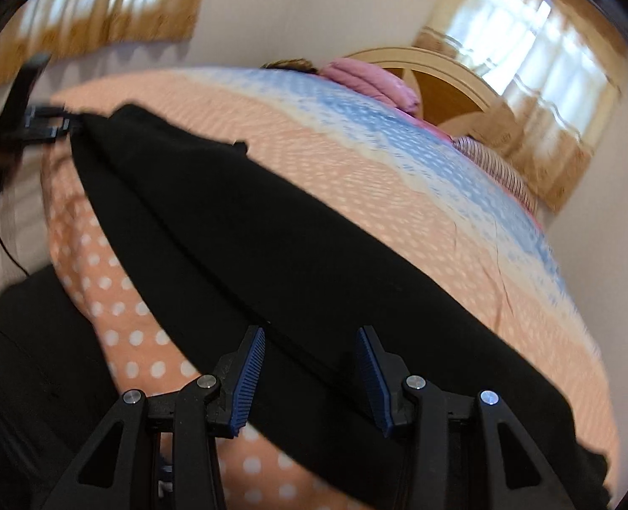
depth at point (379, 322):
5.3 in
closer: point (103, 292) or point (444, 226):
Point (103, 292)
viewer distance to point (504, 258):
15.3 in
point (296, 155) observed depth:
13.4 in
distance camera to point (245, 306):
5.4 in
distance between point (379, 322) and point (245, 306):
2.9 in
